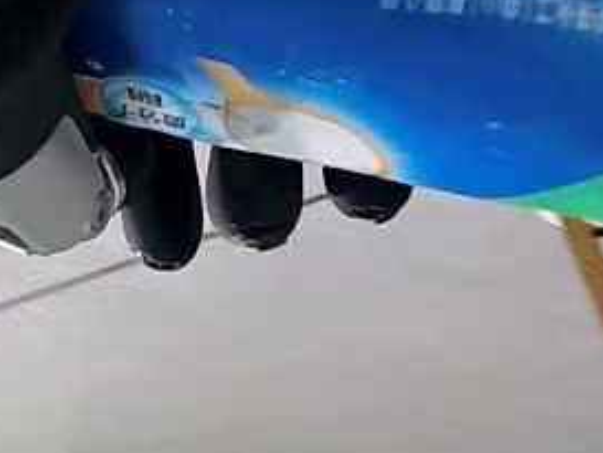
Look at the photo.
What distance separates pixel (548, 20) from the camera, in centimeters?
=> 7.1
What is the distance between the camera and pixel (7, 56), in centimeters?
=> 6.5
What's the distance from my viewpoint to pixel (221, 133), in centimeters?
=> 9.6
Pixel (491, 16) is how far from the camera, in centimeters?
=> 7.3
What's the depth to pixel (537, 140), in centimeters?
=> 8.1
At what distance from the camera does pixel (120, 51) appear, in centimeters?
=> 8.8
